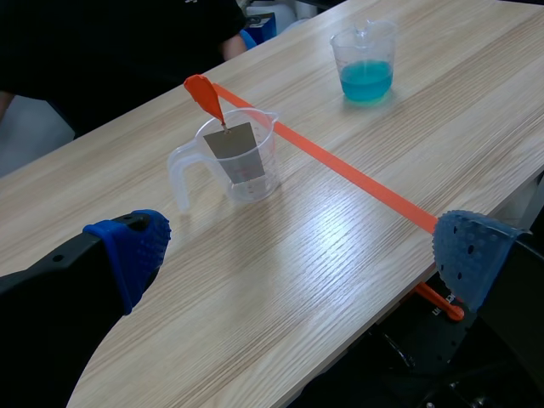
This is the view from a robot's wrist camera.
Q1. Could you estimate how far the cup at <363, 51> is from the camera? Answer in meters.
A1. Its depth is about 0.449 m.

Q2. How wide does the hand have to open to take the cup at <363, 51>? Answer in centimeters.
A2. About 7.9 cm.

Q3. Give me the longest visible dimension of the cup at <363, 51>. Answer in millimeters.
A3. I'd say 113 mm.

